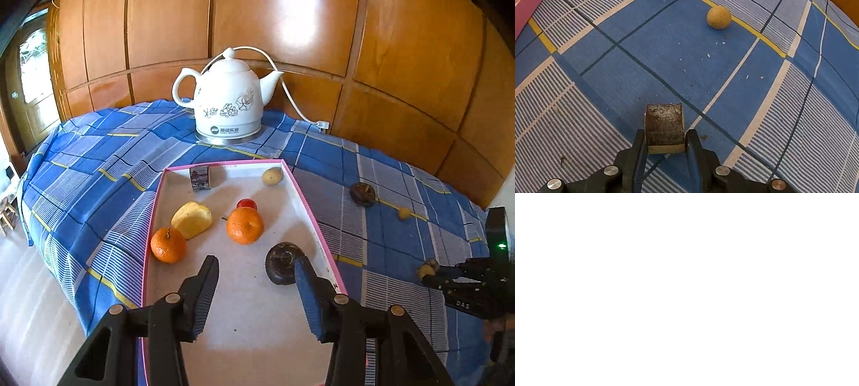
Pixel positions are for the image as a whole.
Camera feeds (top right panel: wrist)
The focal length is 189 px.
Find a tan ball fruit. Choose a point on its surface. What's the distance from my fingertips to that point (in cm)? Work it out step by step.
Where the fingertips would meet: at (668, 136), depth ≈ 12.9 cm
Tan ball fruit: at (719, 18), depth ≈ 16.6 cm
Ahead = object depth - fingertip depth = 16.6 - 12.9 = 3.7 cm
Right of the fingertips ≈ 4.9 cm
Down from the fingertips ≈ -10.0 cm
Total distance = √(ahead² + right² + down²) = √(3.7² + 4.9² + (-10.0)²) = 11.7 cm
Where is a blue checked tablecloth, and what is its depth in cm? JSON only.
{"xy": [639, 60], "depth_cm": 15.8}
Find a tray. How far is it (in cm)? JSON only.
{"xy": [516, 18], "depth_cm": 14.7}
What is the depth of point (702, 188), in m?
0.07
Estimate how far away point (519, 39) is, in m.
0.16
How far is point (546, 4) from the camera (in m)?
0.18
